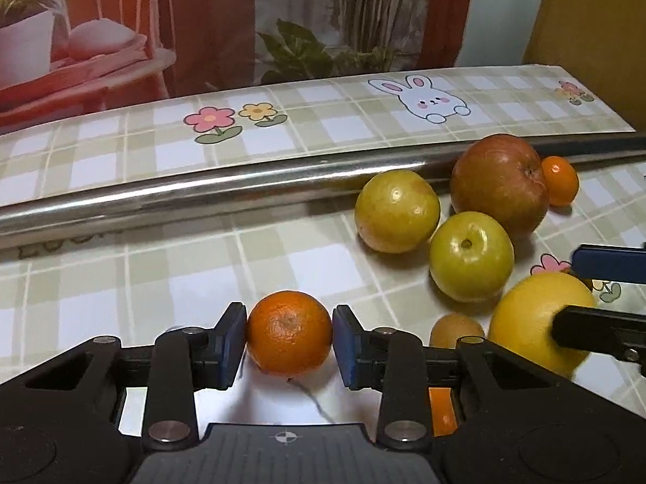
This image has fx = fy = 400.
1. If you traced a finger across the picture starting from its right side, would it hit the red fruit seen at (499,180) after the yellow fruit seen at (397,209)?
no
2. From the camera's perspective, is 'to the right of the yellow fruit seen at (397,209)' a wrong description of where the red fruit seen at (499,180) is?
no
